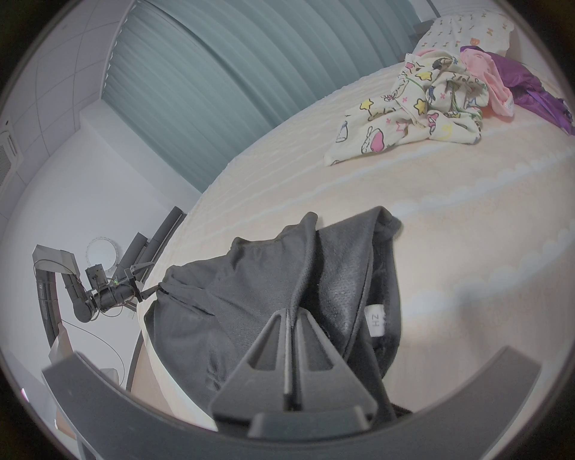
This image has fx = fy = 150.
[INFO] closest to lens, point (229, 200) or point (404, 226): point (404, 226)
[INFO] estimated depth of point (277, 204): 25.6 centimeters
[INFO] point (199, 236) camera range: 46.0 centimeters
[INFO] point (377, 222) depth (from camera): 10.3 centimeters
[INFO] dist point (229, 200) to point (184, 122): 181.5 centimeters
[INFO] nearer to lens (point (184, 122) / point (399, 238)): point (399, 238)
